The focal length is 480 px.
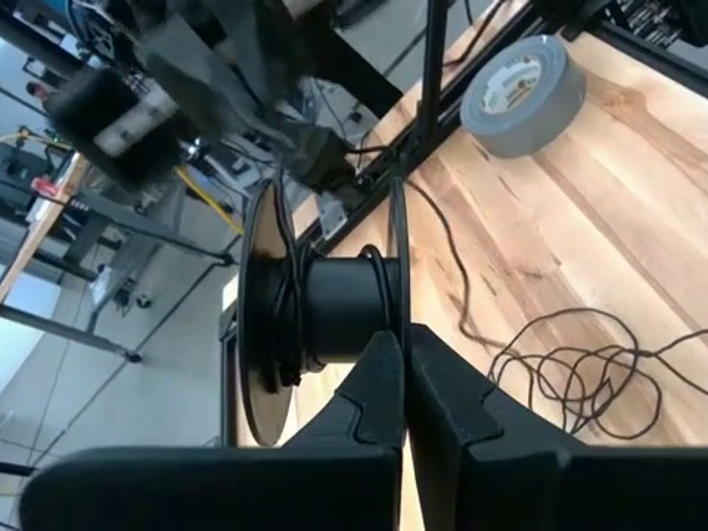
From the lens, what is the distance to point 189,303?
3.194 m

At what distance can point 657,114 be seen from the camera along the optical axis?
0.452 m

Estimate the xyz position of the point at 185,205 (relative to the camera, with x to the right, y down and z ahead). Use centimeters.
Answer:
(-127.0, -44.8, 360.6)

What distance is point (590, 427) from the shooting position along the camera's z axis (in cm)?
37.5

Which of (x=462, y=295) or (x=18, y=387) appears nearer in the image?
(x=462, y=295)

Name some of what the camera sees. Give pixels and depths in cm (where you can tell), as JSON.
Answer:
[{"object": "loose strands", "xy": [621, 375]}, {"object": "spool", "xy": [319, 319], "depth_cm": 12.5}]

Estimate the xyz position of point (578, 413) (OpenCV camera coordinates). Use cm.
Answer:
(18.4, 12.1, 38.5)

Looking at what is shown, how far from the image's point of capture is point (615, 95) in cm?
49.7

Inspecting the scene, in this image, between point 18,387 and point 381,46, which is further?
point 18,387

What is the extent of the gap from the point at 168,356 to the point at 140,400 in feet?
1.141

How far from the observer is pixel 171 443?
2.500 metres

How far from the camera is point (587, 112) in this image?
51.4 cm

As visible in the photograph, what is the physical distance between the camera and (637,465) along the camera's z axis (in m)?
0.034

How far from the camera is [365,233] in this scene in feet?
2.368

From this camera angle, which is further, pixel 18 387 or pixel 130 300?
pixel 18 387

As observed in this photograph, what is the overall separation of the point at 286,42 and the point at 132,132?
93 millimetres

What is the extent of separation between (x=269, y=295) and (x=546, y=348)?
37.2cm

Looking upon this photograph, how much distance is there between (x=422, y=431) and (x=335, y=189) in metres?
0.649
